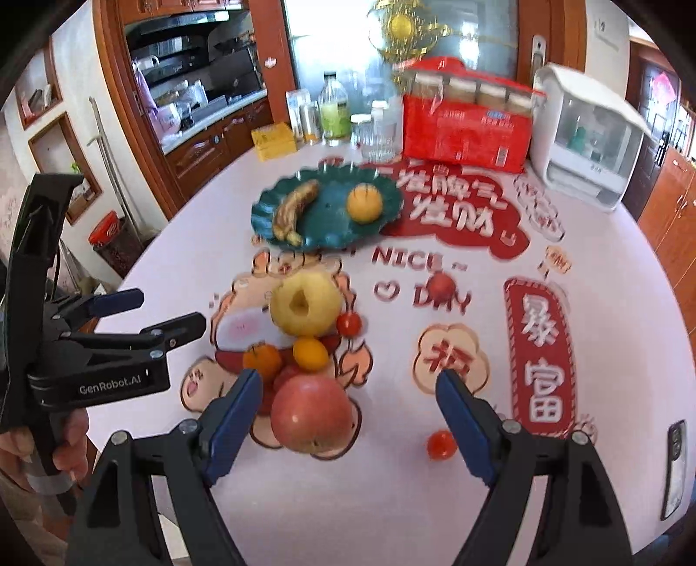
Prompt: Of the surface at x=147, y=220 and the red apple seen at x=311, y=416, which has the smaller depth?
A. the red apple seen at x=311, y=416
B. the surface at x=147, y=220
Response: A. the red apple seen at x=311, y=416

Prompt: For this image, determine the depth of the surface at x=367, y=498.
A. 0.130 metres
B. 0.184 metres
Response: B. 0.184 metres

Prompt: Please report the distance between the lens and the surface at x=215, y=329.
A. 0.187 metres
B. 0.481 metres
C. 0.772 metres
D. 0.300 metres
Response: D. 0.300 metres

